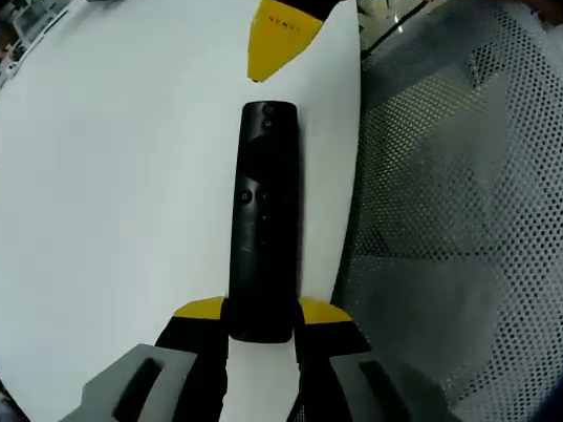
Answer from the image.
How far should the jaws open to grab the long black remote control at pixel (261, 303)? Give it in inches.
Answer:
1.4
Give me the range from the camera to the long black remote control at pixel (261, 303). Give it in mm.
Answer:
103
